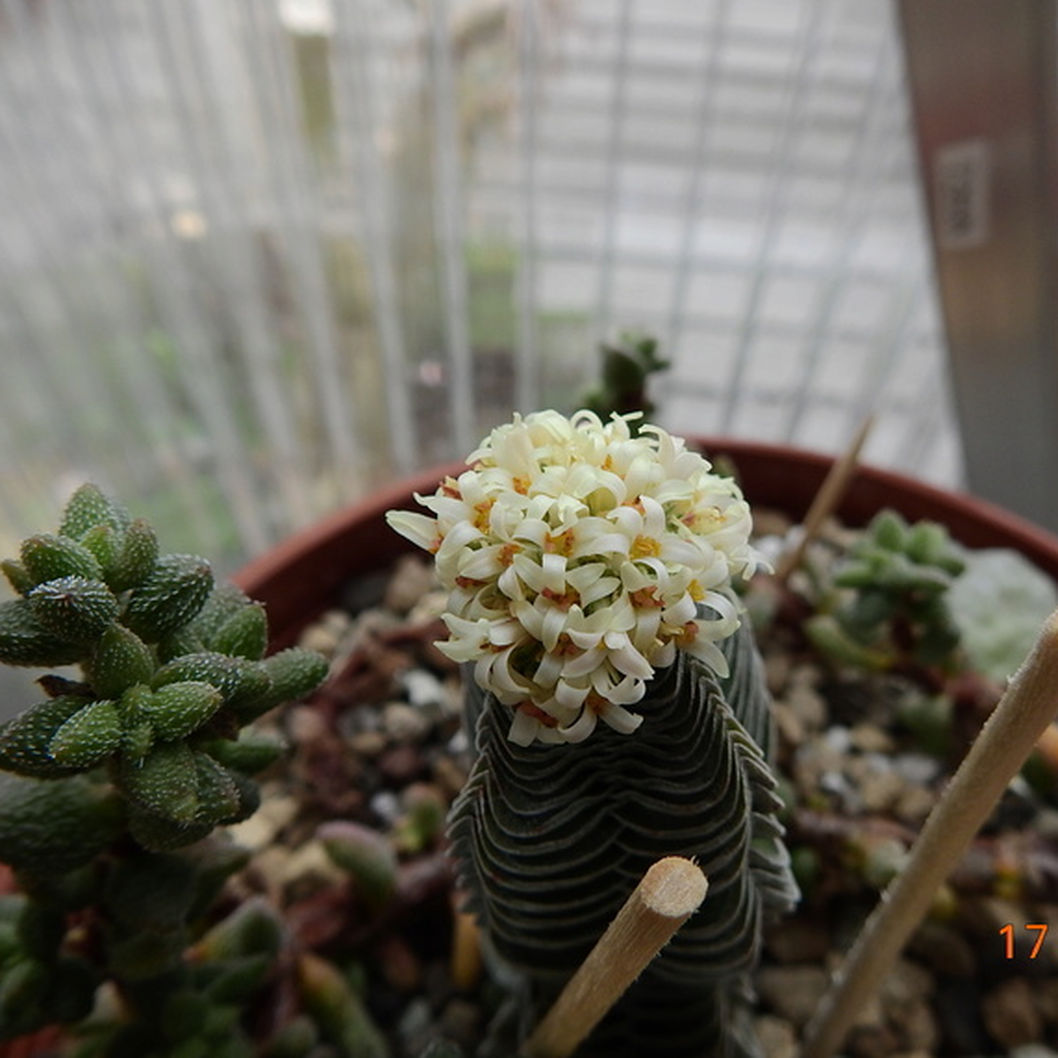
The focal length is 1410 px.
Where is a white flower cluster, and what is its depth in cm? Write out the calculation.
Location: (584, 566)
Edges: (440, 647), (736, 488)
Size in pixels = √((736 − 440)² + (647 − 488)²) = 336 px
True size ≈ 2.4 cm
Distance from the camera = focal length × true size / size in pixels = 1410 × 2.4 / 336 = 10.1 cm
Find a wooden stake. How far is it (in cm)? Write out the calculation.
Location: (827, 499)
Edges: (780, 582), (873, 415)
Size in pixels = √((873 − 780)² + (582 − 415)²) = 191 px
True size ≈ 2.1 cm
Distance from the camera = focal length × true size / size in pixels = 1410 × 2.1 / 191 = 15.5 cm
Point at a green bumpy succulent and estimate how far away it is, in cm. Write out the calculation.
Location: (136, 671)
Edges: (39, 538), (239, 819)
Size in pixels = √((239 − 39)² + (819 − 538)²) = 345 px
True size ≈ 2.6 cm
Distance from the camera = focal length × true size / size in pixels = 1410 × 2.6 / 345 = 10.6 cm
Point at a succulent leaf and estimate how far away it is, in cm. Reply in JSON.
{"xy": [49, 823], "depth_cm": 11.4}
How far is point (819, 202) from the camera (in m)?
0.207
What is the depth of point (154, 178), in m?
0.194
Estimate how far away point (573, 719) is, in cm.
9.9
